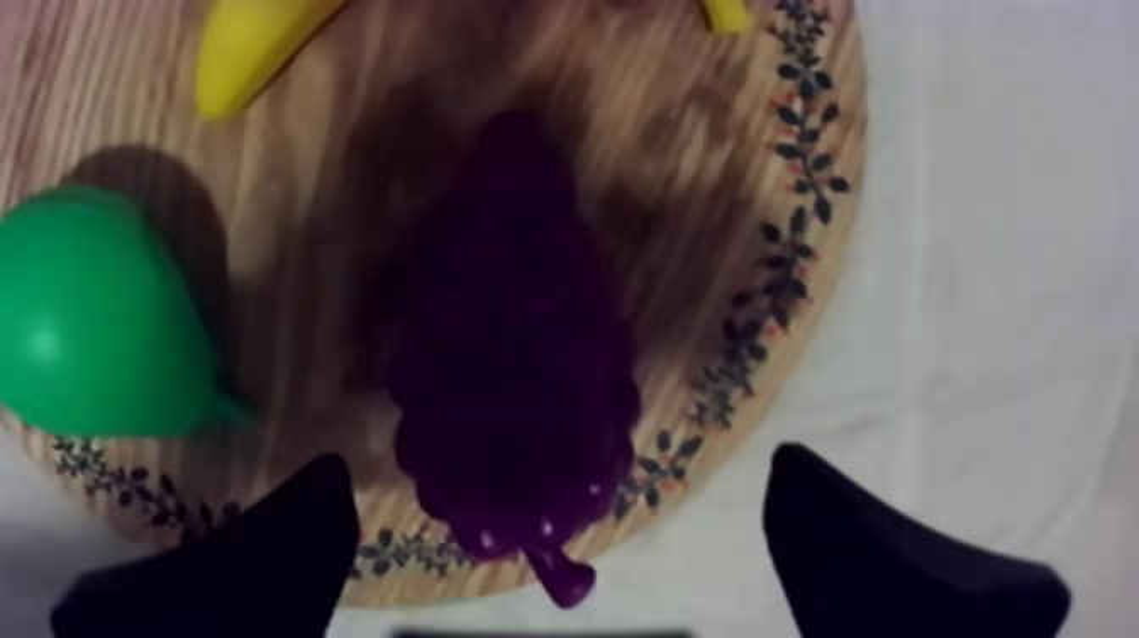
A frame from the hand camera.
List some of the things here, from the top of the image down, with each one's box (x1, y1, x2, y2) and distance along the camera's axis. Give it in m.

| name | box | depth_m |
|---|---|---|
| round wooden board | [0, 0, 866, 606] | 0.187 |
| yellow toy banana | [197, 0, 346, 119] | 0.126 |
| purple toy grapes | [390, 112, 641, 607] | 0.148 |
| green toy pear | [0, 185, 246, 436] | 0.117 |

